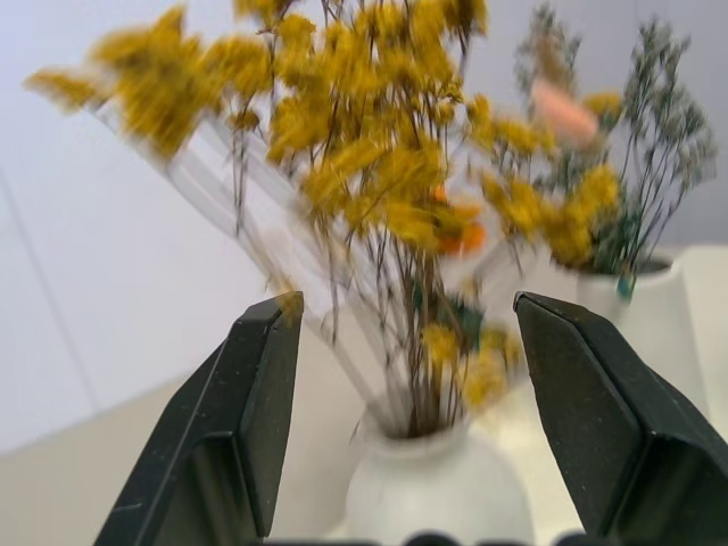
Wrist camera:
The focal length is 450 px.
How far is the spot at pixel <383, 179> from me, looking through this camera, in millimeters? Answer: 157 millimeters
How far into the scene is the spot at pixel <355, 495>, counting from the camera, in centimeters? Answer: 20.8 centimeters
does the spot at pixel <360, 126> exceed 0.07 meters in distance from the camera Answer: Yes
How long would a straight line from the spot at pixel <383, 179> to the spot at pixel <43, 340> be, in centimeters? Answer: 55.3 centimeters
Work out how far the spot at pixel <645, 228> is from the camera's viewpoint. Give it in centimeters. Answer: 26.3 centimeters
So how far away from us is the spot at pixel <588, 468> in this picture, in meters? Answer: 0.073 meters
